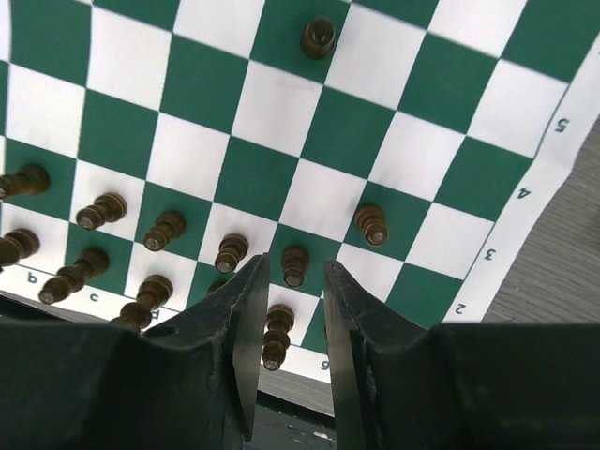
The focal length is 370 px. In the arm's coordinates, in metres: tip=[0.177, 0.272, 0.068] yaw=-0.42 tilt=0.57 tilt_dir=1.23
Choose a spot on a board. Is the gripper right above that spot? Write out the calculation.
Board: at (281, 122)
Where the gripper would land: (301, 228)
Gap right in the picture ≈ -0.010 m
Gap up in the picture ≈ 0.056 m
Picture right, in the arm's axes = (cos(yaw), sin(yaw)) = (cos(-0.42), sin(-0.42)) = (0.913, -0.408)
Picture up, in the arm's axes = (-sin(yaw), cos(yaw)) = (0.408, 0.913)
Move = gap right × picture right + gap up × picture up = -0.010 × (0.913, -0.408) + 0.056 × (0.408, 0.913) = (0.014, 0.055) m
New position = tip + move = (0.177, 0.272) + (0.014, 0.055) = (0.191, 0.327) m
Distance to move = √(0.014² + 0.055²) = 0.057 m
Lined up (within 0.02 m)? 0.057 ≥ 0.02, so no
